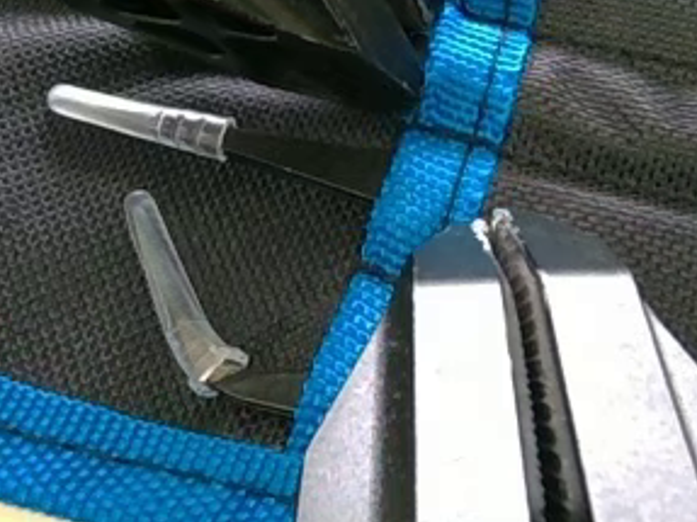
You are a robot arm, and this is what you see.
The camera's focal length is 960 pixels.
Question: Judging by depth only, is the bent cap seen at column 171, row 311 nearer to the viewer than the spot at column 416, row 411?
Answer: No

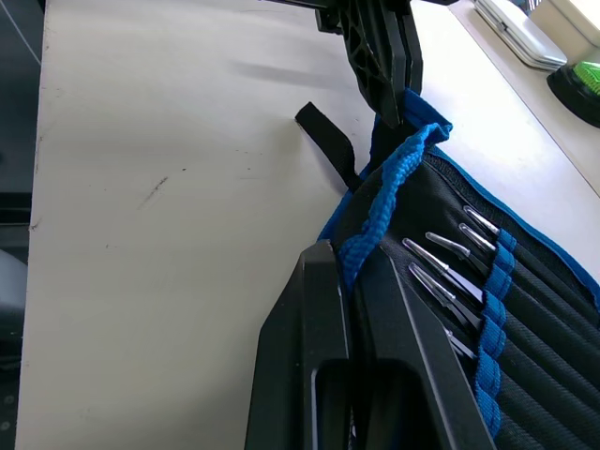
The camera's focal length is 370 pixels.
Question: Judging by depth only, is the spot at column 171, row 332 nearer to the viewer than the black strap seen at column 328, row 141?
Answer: Yes

